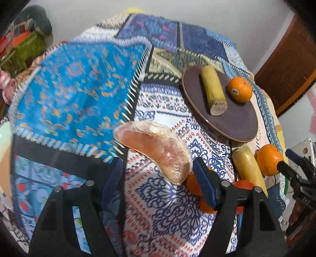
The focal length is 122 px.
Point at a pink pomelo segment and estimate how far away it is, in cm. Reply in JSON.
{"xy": [156, 146], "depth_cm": 14.2}
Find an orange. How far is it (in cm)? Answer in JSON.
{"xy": [240, 88], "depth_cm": 20.5}
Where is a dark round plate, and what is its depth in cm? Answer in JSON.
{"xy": [236, 122], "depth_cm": 20.4}
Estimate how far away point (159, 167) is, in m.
0.14
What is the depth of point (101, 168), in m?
0.11
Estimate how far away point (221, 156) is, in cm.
16.4
